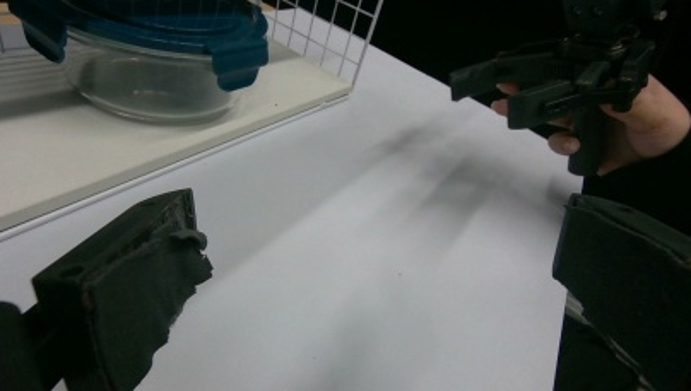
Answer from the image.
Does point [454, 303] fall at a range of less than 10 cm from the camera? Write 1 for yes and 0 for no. 0
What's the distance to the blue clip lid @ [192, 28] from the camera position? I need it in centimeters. Approximately 24.6 cm.
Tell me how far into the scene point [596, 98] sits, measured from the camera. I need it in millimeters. Around 253 mm.
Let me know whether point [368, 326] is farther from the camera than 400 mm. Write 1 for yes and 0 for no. 0
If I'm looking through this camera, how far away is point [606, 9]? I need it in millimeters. Its depth is about 251 mm.
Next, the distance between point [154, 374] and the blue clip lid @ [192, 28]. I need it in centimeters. That's roughly 21.0 cm.
